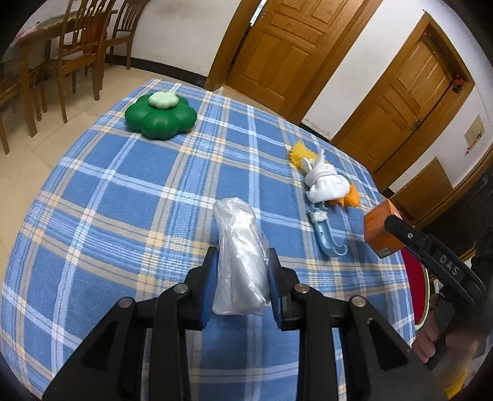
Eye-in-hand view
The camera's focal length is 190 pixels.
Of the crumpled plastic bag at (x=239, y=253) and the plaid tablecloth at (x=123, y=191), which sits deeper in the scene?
The plaid tablecloth

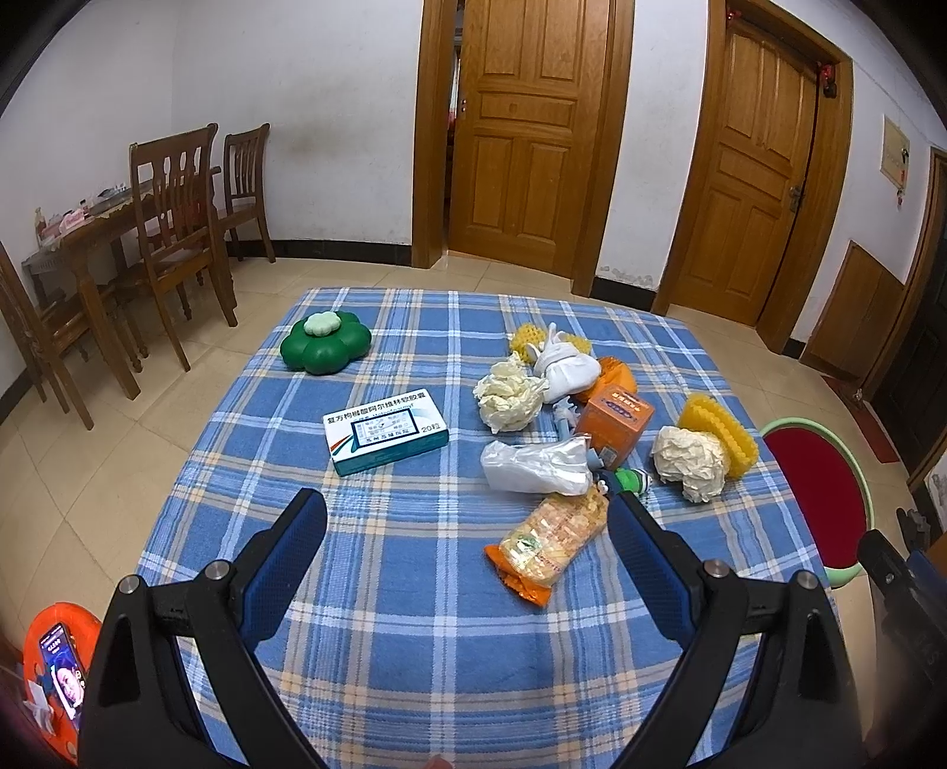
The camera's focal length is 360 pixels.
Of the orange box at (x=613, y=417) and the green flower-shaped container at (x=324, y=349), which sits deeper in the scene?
The green flower-shaped container

